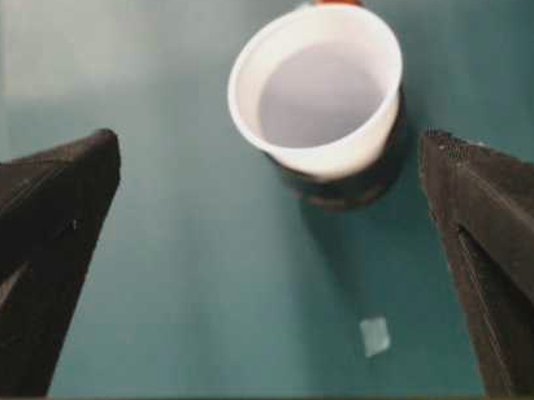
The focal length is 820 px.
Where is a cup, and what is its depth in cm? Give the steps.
Pixel: (315, 99)
Edge pixels: (263, 27), (394, 162)
Apparent size = sqrt((394 - 263)^2 + (162 - 27)^2) = 188 px
Real size ≈ 8.9 cm
Depth = focal length * real size / apparent size = 820 * 8.9 / 188 = 38.8 cm
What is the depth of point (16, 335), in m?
0.10
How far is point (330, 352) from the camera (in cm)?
40.7
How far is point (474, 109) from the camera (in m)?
0.44
